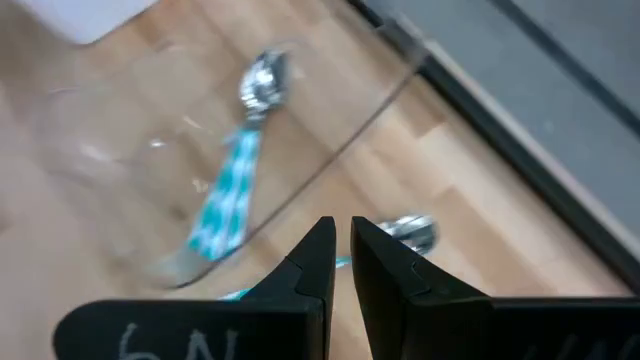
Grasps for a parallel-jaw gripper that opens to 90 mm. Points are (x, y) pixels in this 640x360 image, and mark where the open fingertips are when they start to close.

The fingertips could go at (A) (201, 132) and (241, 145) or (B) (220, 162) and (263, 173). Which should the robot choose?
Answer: B

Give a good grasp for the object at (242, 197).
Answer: [[224, 148], [269, 159]]

